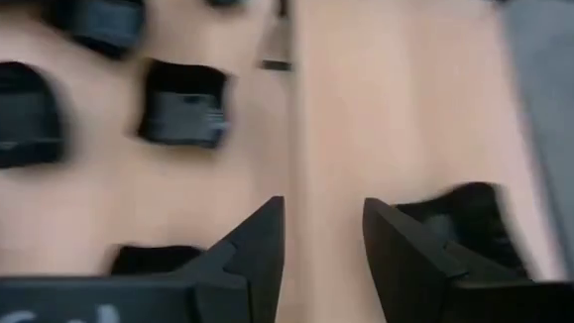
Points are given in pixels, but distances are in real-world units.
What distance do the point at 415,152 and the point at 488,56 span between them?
4.85 inches

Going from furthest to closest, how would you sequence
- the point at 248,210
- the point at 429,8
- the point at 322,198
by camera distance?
the point at 248,210 > the point at 429,8 > the point at 322,198

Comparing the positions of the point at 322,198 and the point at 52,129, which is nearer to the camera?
the point at 322,198

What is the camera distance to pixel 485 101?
0.261m

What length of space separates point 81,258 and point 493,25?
0.425m

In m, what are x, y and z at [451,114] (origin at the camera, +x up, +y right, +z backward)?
(0.037, 0.129, -0.248)

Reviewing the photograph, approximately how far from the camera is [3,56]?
12.55 inches

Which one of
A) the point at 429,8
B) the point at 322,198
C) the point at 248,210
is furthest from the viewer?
the point at 248,210

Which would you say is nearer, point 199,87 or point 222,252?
point 222,252

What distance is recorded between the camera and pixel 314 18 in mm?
238

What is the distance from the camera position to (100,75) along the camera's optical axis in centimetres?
33.6

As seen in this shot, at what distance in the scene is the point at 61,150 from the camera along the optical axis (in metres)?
0.291

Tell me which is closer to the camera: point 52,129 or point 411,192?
point 411,192

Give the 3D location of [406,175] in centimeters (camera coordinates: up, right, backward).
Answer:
(-1.0, 8.4, -22.4)

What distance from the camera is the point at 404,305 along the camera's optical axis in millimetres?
75

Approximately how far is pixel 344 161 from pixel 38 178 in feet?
0.920

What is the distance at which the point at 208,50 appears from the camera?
0.373m

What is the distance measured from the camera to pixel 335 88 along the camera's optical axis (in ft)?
0.746

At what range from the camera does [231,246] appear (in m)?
0.070

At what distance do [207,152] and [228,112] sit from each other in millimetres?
51

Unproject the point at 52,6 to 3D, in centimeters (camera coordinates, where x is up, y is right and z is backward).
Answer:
(15.5, -23.5, -32.7)

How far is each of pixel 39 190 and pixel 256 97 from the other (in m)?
0.229

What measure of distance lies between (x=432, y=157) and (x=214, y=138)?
205 mm
